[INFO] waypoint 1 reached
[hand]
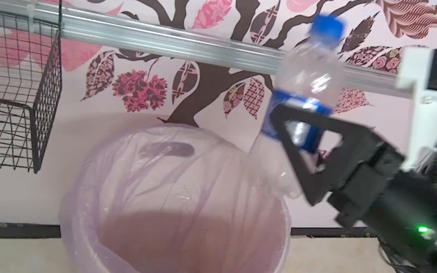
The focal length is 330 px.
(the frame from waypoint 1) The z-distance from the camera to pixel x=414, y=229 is 9 inches.
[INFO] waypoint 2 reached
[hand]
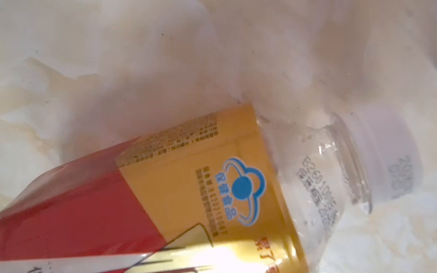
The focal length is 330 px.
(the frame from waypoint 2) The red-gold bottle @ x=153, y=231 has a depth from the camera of 4 inches.
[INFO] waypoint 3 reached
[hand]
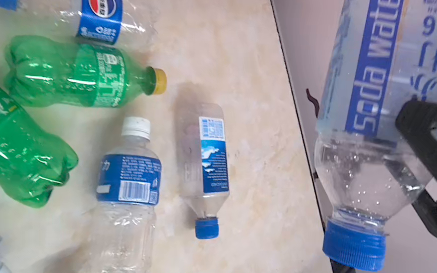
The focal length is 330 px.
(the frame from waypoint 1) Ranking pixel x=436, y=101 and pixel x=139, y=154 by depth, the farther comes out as pixel x=139, y=154.
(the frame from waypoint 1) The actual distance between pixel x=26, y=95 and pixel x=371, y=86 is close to 22 inches.
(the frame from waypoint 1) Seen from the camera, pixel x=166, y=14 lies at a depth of 18 inches.
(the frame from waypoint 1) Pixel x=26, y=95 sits 20 inches from the camera.
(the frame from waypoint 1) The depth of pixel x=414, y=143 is 10 inches.
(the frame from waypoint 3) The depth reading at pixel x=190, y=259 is 18 inches.
